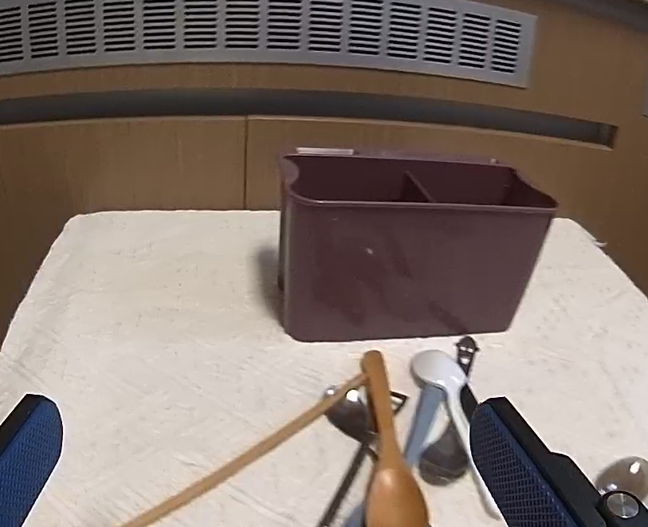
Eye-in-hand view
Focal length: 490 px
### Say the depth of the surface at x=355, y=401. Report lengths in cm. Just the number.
28.7

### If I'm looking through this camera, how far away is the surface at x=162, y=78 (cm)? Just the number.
41.1

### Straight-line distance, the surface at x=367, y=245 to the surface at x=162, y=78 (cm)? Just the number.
26.3

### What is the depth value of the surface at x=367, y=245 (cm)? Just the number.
29.4

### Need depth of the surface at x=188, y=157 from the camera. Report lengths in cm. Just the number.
45.9

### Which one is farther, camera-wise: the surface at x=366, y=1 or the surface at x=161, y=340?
surface at x=366, y=1

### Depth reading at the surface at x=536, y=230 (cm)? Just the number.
31.2

